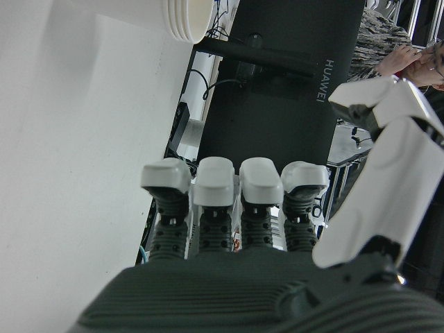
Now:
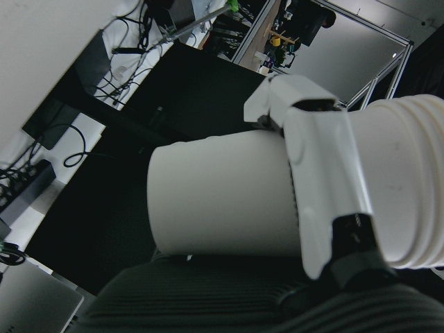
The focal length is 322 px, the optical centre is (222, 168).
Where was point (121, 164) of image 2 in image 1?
[241, 86]
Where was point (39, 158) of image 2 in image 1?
[180, 101]
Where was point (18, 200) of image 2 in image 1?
[175, 134]
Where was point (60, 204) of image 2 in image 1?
[208, 126]
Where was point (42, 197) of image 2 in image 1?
[186, 131]
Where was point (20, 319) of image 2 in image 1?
hidden
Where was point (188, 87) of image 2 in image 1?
[272, 11]
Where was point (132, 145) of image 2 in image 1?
[245, 69]
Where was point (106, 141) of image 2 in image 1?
[224, 72]
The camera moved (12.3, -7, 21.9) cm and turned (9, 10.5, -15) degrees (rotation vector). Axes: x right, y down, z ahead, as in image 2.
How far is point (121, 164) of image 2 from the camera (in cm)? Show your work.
Same point in image 1: (241, 86)
Lens distortion: small
Without the rotation = (241, 86) rotated by (-9, -10.5, 15) degrees = (196, 138)
Shift in x = 196 - 121 = 75 px
Pixels from centre = 196 - 222 = -26 px
Depth = (focal length · move right - pixels from centre · move ahead) / shift = (322 · 12.3 - (-26) · 21.9) / 75 = (3960.6 - (-569.4)) / 75 = 4530 / 75 = 60.4 cm
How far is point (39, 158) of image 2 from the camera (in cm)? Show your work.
Same point in image 1: (180, 101)
Lens distortion: small
Without the rotation = (180, 101) rotated by (-9, -10.5, 15) degrees = (133, 134)
Shift in x = 133 - 39 = 94 px
Pixels from centre = 133 - 222 = -89 px
Depth = (focal length · move right - pixels from centre · move ahead) / shift = (322 · 12.3 - (-89) · 21.9) / 94 = (3960.6 - (-1949.1)) / 94 = 5909.7 / 94 = 62.9 cm
